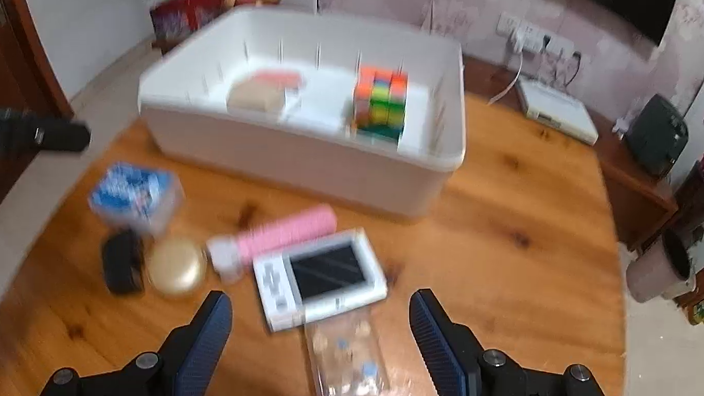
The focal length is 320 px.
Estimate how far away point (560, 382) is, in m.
0.061
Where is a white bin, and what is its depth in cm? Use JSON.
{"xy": [317, 162], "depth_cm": 25.4}
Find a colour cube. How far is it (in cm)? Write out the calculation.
Pixel: (380, 99)
Endpoints: (353, 103), (405, 108)
Span in the image = √((405 - 353)² + (108 - 103)²) = 52 px
Actual span ≈ 5.4 cm
Depth = focal length · actual span / span in the image = 320 · 5.4 / 52 = 33.2 cm
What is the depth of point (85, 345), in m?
0.203
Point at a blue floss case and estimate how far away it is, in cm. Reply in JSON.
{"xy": [132, 192], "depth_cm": 25.6}
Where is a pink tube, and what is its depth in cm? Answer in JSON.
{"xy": [279, 237], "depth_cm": 24.5}
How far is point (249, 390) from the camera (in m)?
0.199
